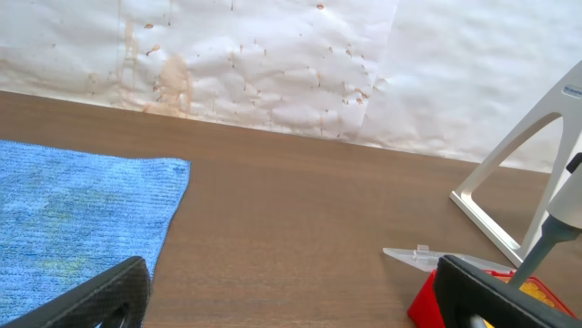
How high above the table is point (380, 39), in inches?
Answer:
9 inches
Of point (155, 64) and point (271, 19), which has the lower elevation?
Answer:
point (155, 64)
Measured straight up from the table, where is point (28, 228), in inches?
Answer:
0 inches
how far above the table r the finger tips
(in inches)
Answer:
7 inches
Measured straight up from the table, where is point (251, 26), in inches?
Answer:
8 inches
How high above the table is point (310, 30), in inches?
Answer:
8 inches
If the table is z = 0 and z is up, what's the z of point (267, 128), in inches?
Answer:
0 inches
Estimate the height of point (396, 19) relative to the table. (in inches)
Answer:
10 inches
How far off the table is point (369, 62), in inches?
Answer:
7 inches
